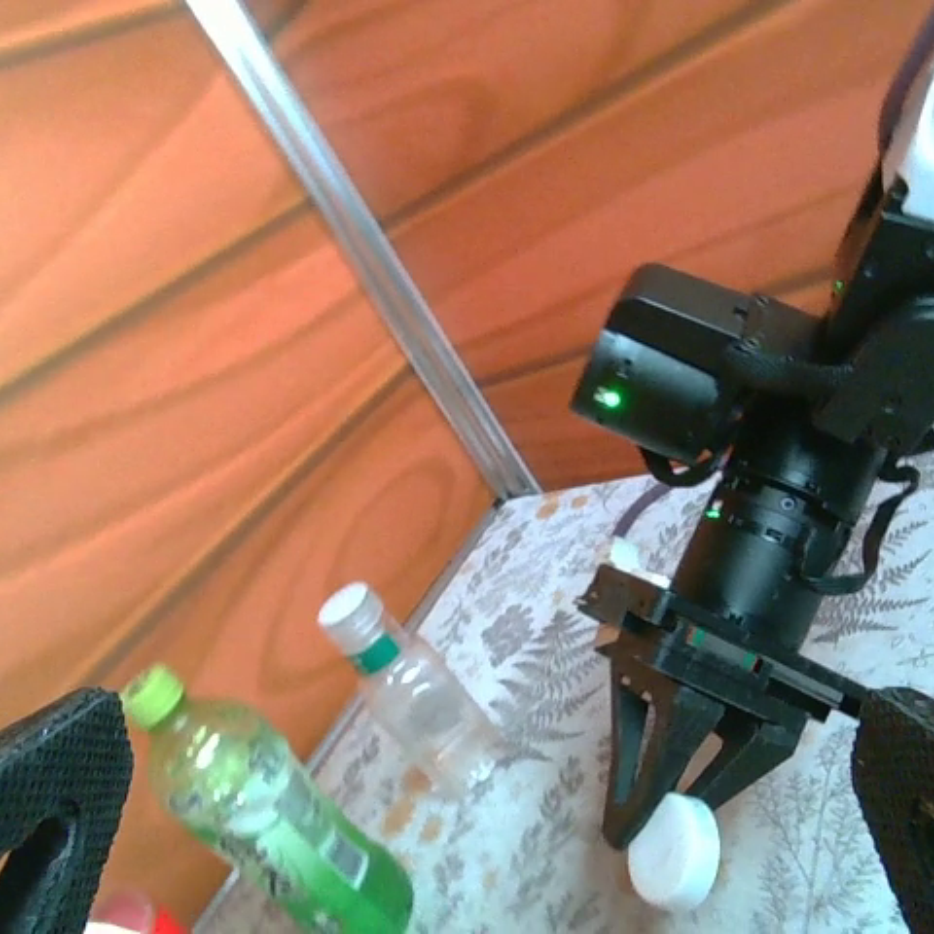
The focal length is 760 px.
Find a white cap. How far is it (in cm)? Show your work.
Position in the image: (674, 853)
Edges: (646, 899), (711, 812)
Apparent span = √((711 − 646)² + (899 − 812)²) = 109 px
Physical span ≈ 3.9 cm
Depth = focal length × physical span ÷ apparent span = 760 × 3.9 ÷ 109 = 27.2 cm
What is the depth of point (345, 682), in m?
0.74
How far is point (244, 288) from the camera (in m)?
0.72
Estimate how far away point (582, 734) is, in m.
0.51
